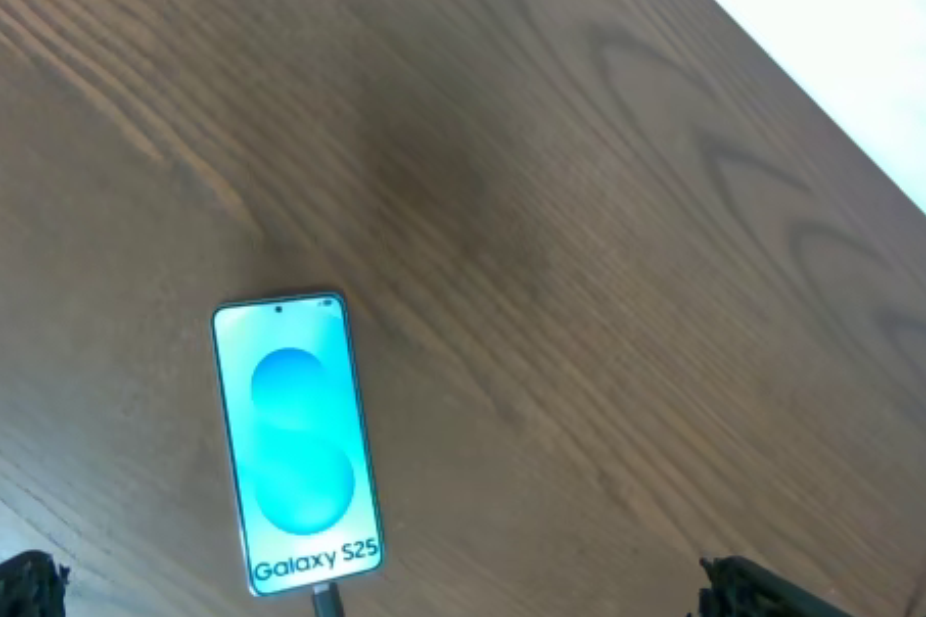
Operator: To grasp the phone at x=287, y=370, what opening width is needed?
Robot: 68 millimetres or so.
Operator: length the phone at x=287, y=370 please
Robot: Somewhere around 144 millimetres.
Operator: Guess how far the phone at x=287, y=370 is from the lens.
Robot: Roughly 338 millimetres.
